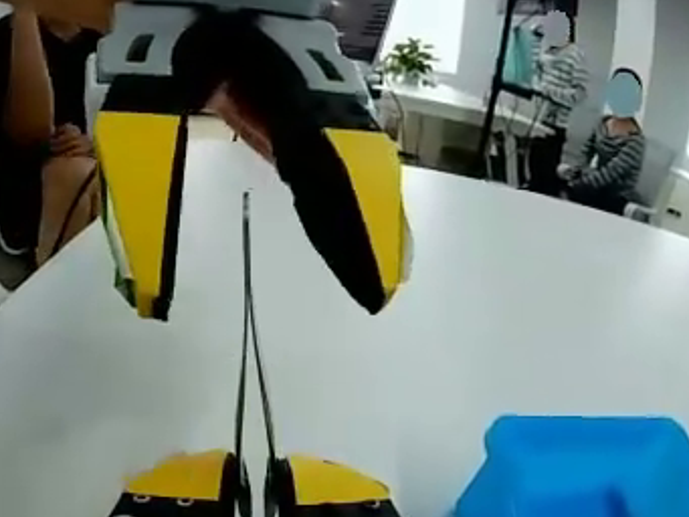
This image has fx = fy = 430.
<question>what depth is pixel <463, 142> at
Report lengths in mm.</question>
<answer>about 2537 millimetres</answer>
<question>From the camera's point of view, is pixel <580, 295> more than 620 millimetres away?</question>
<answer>no</answer>
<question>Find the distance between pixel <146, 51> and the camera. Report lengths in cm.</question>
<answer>about 11 centimetres</answer>
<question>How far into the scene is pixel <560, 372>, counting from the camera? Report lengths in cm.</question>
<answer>about 26 centimetres</answer>
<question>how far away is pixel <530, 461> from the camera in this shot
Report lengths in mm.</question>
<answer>about 152 millimetres</answer>
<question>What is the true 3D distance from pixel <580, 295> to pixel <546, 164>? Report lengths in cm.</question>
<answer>about 197 centimetres</answer>
